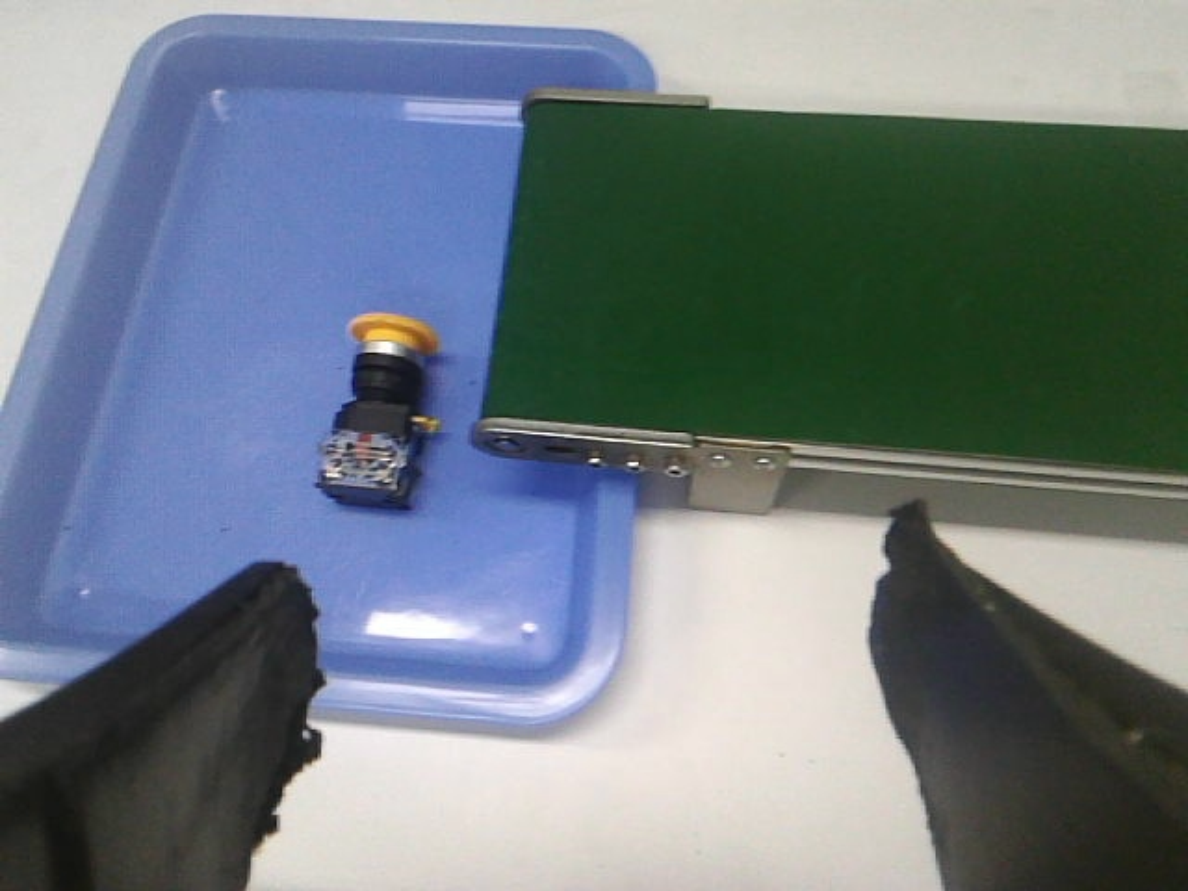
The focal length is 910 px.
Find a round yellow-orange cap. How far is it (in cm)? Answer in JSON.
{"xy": [374, 325], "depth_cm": 37.5}
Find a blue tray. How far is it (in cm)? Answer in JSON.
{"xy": [299, 175], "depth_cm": 44.8}
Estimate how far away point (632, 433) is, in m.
0.32
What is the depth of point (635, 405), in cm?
32.1
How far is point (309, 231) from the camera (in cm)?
43.5
